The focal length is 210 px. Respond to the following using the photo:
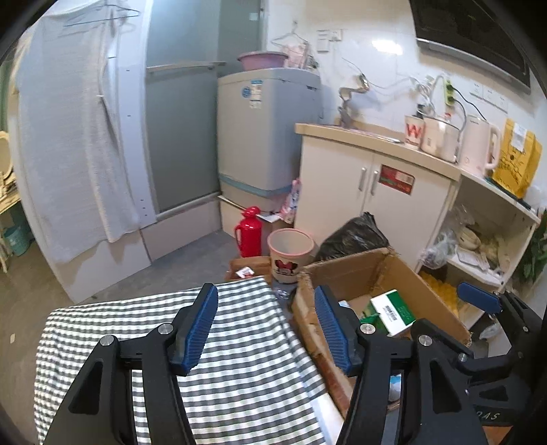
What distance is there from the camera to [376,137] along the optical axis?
2.353 feet

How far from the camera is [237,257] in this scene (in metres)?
1.319

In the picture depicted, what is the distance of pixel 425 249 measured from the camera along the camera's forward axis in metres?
0.683

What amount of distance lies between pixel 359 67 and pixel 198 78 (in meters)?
0.941

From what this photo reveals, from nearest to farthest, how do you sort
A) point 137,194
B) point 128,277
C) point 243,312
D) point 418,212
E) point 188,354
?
point 188,354, point 243,312, point 418,212, point 137,194, point 128,277

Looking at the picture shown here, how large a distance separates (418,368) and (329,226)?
99.6 cm

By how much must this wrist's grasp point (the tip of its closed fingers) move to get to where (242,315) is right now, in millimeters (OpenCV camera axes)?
(-43, 116, 246)

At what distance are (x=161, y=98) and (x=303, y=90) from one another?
75.5 cm

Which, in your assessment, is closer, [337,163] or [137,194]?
[337,163]

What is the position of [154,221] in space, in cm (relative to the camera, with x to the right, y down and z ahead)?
(-66.8, -8.0, 114.9)

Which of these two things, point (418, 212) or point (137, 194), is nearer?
point (418, 212)

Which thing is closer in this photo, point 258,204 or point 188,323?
point 188,323

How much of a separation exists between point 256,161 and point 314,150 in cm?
30.2

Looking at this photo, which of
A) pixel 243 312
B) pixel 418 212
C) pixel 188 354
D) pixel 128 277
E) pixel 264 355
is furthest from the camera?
pixel 128 277

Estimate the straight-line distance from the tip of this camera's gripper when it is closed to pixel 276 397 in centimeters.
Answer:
23.9

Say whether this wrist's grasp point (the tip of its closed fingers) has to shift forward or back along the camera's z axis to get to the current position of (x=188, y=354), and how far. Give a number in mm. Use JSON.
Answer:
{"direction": "back", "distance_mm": 64}

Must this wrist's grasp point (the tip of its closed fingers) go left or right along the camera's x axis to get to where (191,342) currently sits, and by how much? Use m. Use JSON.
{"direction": "left", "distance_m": 0.029}

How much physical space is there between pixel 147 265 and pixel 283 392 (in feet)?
3.954

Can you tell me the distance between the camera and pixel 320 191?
96.4 cm

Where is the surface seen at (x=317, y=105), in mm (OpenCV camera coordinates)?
(295, -733, 1010)

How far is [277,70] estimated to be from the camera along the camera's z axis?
743mm

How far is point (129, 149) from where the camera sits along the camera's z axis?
853mm

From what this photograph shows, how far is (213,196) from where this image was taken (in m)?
1.393

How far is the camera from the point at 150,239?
116.4 centimetres

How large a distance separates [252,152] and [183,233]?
71.1 centimetres

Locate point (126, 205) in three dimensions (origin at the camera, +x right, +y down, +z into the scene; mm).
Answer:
(-718, -152, 911)

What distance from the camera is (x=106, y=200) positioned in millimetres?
798
